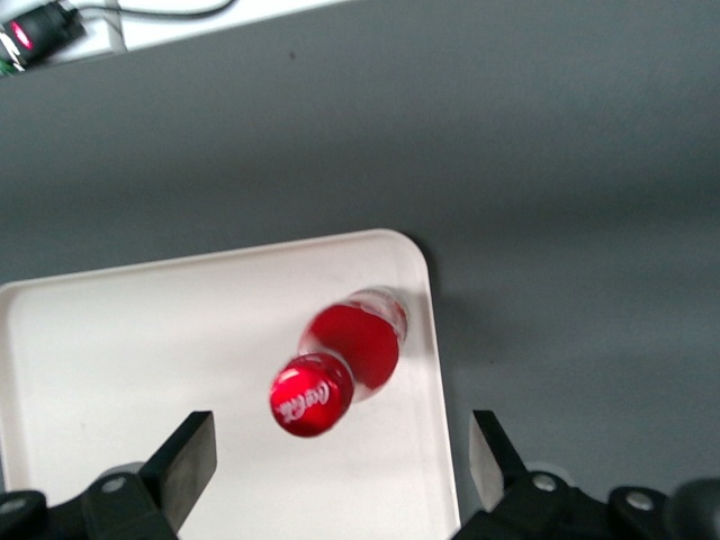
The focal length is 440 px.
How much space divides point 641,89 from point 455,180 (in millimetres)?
148

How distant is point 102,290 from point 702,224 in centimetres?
46.8

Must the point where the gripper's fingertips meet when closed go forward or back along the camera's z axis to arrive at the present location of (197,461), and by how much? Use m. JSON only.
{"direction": "back", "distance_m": 0.027}

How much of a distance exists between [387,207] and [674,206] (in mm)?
207

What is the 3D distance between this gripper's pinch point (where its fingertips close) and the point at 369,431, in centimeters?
19.7

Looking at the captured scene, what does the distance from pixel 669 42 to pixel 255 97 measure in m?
0.308

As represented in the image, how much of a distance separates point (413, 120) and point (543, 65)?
0.338 feet

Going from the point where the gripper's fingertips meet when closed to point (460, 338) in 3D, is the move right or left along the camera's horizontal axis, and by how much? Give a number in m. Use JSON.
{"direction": "right", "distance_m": 0.082}

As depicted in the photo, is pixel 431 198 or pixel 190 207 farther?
pixel 190 207

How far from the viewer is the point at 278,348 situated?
34.5cm

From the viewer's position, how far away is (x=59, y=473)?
37.0 centimetres

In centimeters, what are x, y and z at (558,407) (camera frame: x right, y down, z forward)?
(14.5, 10.3, 32.2)

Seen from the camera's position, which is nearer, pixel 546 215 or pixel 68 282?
pixel 546 215

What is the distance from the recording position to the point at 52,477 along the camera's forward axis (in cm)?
37.1

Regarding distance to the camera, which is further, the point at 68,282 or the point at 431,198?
the point at 68,282

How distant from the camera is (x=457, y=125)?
1.069 feet

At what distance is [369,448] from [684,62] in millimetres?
366

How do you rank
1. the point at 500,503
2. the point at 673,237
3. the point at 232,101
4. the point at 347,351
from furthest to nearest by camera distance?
1. the point at 232,101
2. the point at 673,237
3. the point at 347,351
4. the point at 500,503

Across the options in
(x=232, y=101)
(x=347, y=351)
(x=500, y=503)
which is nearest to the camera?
(x=500, y=503)

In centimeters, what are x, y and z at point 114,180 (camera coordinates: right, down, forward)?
(-20.9, -7.5, 35.8)

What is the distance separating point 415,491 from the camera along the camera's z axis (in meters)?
0.335

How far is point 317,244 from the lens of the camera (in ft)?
1.111

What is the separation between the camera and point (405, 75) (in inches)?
12.96

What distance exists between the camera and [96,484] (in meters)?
0.098

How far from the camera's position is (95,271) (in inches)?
14.24

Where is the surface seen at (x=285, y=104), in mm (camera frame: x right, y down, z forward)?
(-63, -131, 340)

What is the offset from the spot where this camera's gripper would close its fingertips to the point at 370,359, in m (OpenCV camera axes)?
(0.012, -0.011, 0.053)
